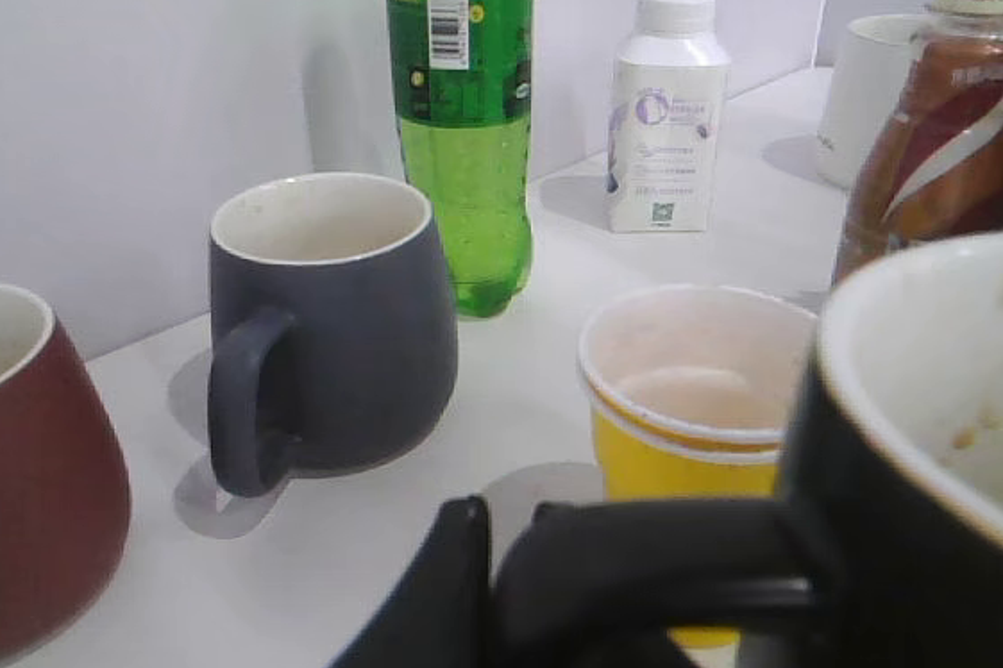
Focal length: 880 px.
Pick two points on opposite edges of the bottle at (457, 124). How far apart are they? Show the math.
Actual size ~ 5.6 cm
Opposite edges: (399, 124), (528, 124)
Size in the image = 528 - 399 = 129 px
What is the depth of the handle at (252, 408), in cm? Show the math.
Actual size ~ 5.6 cm
Opposite edges: (250, 319), (255, 496)
Size in the image = sqrt((255 - 250)**2 + (496 - 319)**2) = 177 px
Depth = focal length * actual size / size in the image = 880 * 5.6 / 177 = 27.8 cm
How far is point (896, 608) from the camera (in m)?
0.074
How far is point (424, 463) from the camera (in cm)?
32.6
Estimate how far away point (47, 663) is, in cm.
25.4
